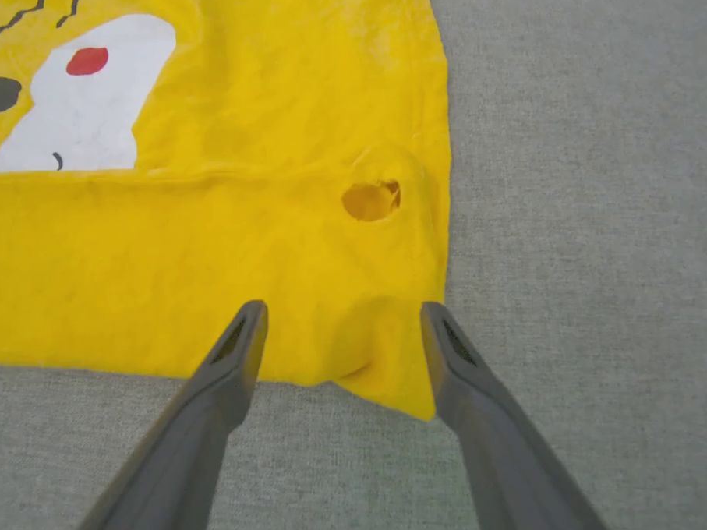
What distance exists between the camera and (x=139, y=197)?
15.7cm

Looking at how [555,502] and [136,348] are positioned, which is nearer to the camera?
[555,502]

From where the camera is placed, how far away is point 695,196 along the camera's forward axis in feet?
0.546

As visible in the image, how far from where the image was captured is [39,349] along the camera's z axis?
0.141m

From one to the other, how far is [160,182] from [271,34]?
0.106m

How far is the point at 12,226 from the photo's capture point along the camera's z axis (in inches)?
6.20

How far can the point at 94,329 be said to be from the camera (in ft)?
0.467

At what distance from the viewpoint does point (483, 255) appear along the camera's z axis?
0.155 metres

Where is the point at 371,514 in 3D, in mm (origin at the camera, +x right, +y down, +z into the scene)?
(6, 83, 127)

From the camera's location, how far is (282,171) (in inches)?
5.99

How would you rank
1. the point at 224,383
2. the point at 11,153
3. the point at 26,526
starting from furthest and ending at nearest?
the point at 11,153
the point at 26,526
the point at 224,383

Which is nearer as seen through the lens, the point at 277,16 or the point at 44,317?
the point at 44,317

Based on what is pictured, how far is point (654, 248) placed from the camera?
15.7 cm

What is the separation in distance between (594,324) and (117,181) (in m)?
0.200

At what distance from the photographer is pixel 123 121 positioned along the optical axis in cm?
18.1

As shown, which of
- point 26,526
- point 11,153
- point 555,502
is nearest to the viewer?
point 555,502

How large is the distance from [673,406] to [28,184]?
27.4 centimetres

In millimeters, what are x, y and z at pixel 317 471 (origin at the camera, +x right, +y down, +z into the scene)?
(-12, 71, 131)

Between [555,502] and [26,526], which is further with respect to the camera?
[26,526]

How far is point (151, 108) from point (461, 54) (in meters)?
0.158

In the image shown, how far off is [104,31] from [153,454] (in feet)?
0.807

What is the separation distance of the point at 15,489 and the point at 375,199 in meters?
0.166

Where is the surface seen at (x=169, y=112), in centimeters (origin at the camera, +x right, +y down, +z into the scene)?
(-8.5, -7.1, 17.4)
